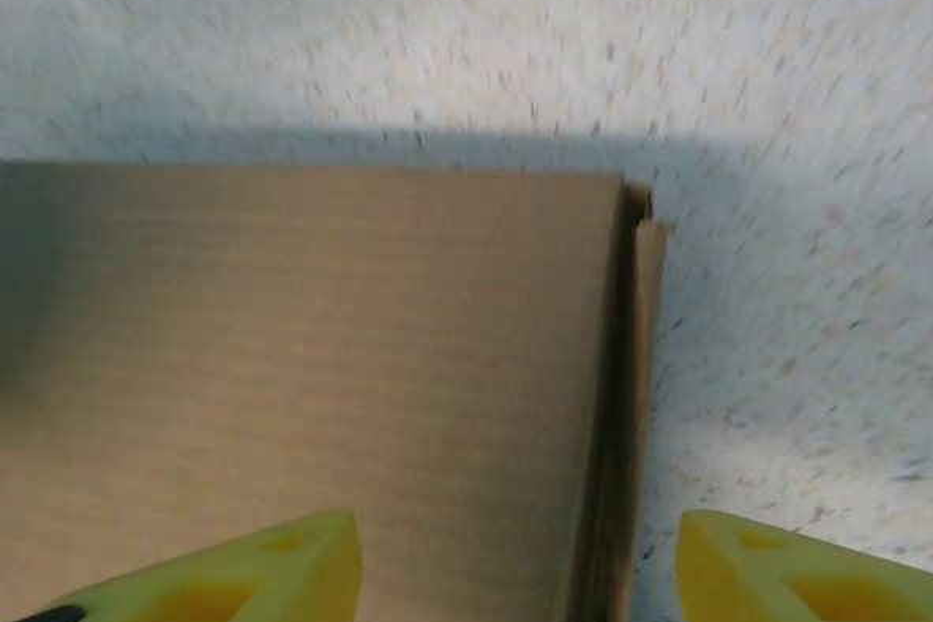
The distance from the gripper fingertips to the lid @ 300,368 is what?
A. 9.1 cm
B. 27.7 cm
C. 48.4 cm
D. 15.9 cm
A
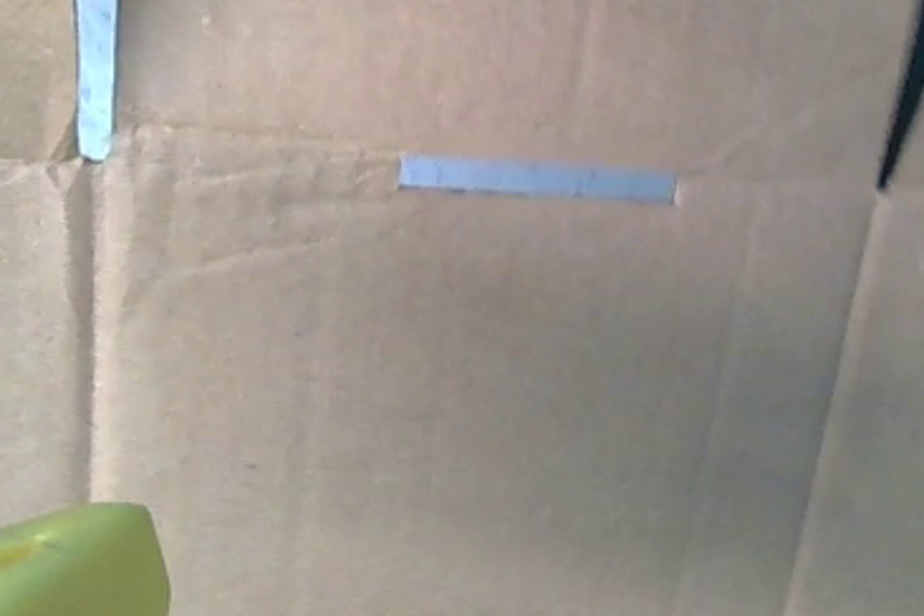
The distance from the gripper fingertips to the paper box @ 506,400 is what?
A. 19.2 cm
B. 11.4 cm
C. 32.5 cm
B
